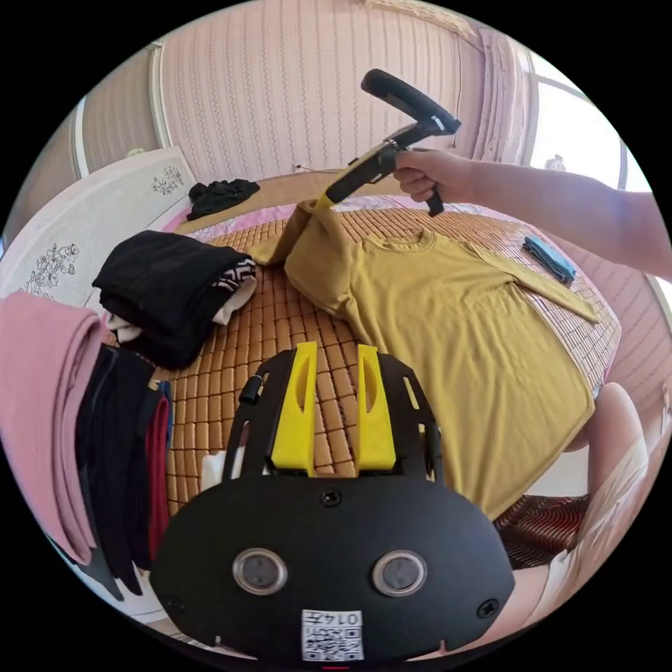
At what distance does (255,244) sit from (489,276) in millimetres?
618

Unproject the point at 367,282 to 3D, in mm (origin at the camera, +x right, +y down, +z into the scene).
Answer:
(52, -112, 353)

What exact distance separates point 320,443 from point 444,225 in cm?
72.9

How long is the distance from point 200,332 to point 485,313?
496 mm

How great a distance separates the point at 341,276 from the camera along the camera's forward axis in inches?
11.12

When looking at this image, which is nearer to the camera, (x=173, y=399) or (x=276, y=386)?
(x=276, y=386)

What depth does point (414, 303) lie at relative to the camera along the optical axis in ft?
1.063

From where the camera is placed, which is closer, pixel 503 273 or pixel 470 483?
pixel 470 483

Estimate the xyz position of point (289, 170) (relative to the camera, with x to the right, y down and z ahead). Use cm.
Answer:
(-38.5, -134.1, 115.3)

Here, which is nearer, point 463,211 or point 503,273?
point 503,273

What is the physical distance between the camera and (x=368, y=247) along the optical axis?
42.0cm

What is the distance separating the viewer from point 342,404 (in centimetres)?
24.0

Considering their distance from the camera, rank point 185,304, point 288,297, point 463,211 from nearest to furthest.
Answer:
1. point 185,304
2. point 288,297
3. point 463,211

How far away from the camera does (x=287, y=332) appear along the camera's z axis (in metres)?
0.307

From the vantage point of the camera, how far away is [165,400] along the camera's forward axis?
21.1 centimetres

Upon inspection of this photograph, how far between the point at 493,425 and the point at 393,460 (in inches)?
9.76

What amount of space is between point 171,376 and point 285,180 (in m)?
1.406

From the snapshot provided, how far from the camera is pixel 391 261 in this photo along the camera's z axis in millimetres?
398

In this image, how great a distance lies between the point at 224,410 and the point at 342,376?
0.172 m

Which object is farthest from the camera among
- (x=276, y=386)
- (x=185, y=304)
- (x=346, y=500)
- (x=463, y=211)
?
(x=463, y=211)

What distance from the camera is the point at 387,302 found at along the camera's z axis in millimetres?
325

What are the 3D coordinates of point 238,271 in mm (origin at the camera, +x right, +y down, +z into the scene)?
(-176, -124, 306)

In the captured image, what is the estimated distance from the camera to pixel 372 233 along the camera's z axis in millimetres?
494
